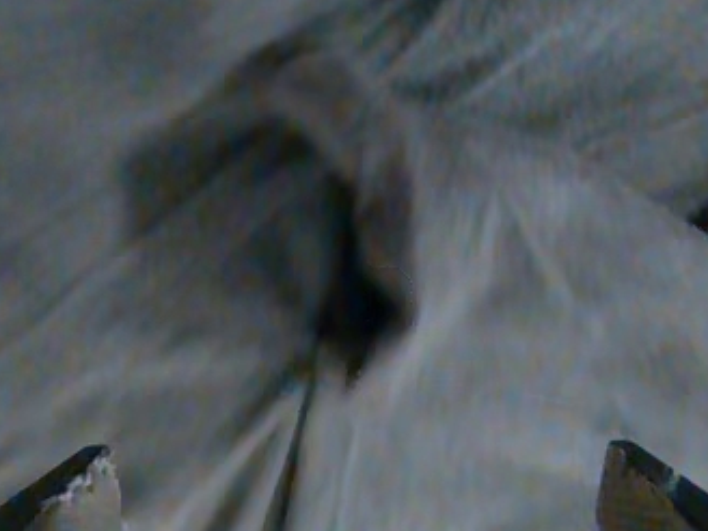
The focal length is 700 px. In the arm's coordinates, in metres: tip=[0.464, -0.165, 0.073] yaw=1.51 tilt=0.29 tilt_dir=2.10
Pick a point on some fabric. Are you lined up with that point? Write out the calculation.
Fabric: pixel (260, 124)
Spot straight below the gripper: (283, 277)
Error right in the image ≈ -0.004 m
Error up in the image ≈ 0.037 m
Image right, in the arm's axes = (cos(yaw), sin(yaw)) = (cos(1.51), sin(1.51)) = (0.061, 0.998)
Image up, in the arm's axes = (-sin(yaw), cos(yaw)) = (-0.998, 0.061)
Move = error right × image right + error up × image up = -0.004 × (0.061, 0.998) + 0.037 × (-0.998, 0.061) = (-0.037, -0.002) m
Target = tip + move = (0.464, -0.165) + (-0.037, -0.002) = (0.427, -0.167) m
Distance to move = √((-0.037)² + (-0.002)²) = 0.037 m
Lined up (within 0.02 m)? 0.037 ≥ 0.02, so no
